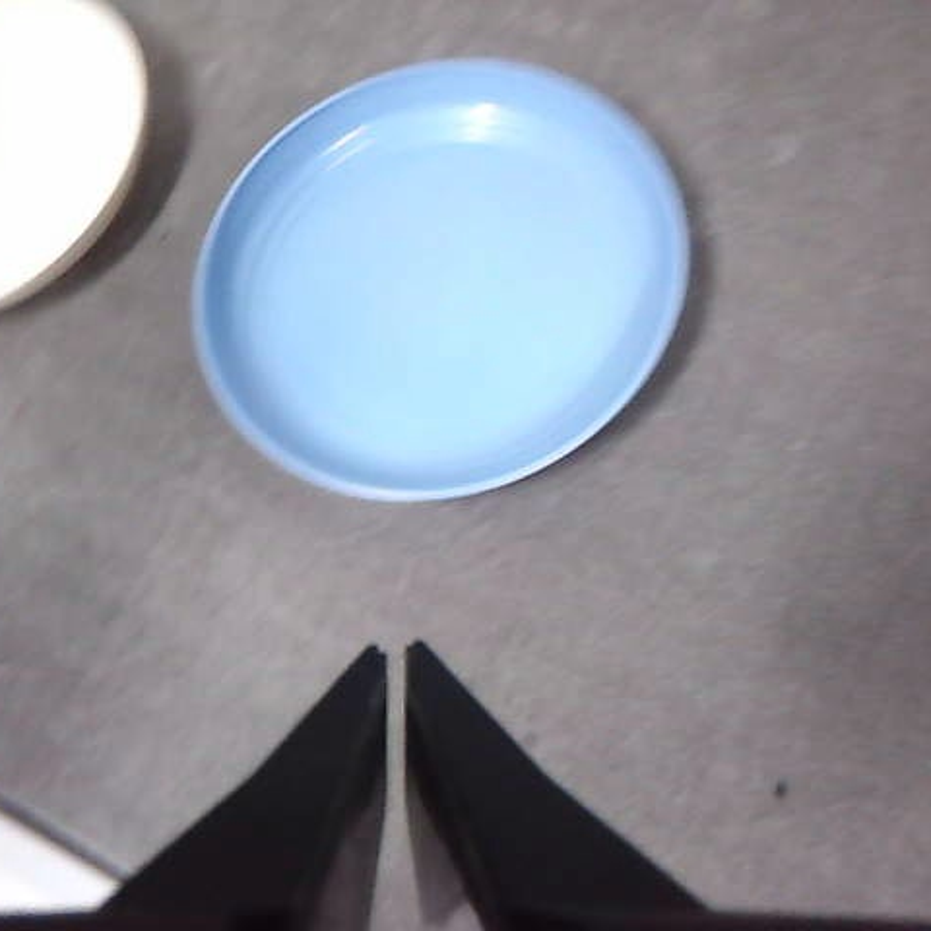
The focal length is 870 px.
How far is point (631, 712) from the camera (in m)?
0.306
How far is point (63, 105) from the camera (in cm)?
44.7
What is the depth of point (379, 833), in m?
0.113
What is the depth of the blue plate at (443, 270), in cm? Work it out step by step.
Real size ≈ 20.0 cm
Opposite edges: (214, 393), (665, 168)
Size in pixels = √((665 - 214)² + (393 - 168)²) = 504 px
Distance = focal length × real size / size in pixels = 870 × 20.0 / 504 = 34.5 cm
